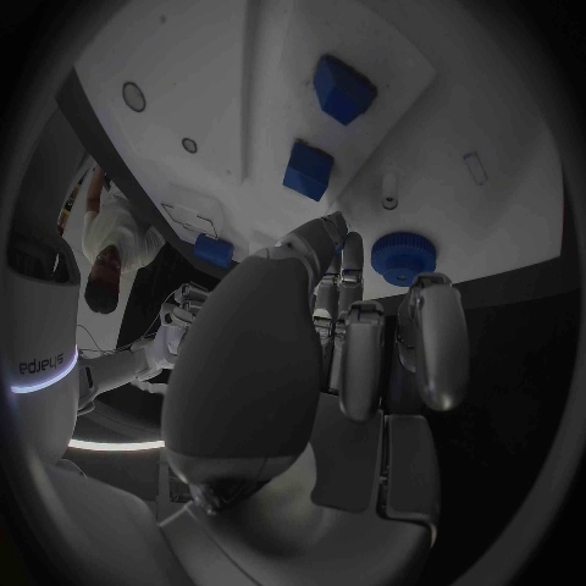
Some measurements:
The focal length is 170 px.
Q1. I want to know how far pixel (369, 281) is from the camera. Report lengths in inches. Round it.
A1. 8 in

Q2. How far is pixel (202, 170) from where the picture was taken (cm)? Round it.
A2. 11 cm

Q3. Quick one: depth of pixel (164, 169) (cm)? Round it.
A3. 11 cm

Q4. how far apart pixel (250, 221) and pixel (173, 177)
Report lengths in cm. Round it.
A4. 9 cm

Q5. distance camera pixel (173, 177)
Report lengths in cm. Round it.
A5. 12 cm

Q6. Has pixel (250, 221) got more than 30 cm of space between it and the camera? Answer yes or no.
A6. no

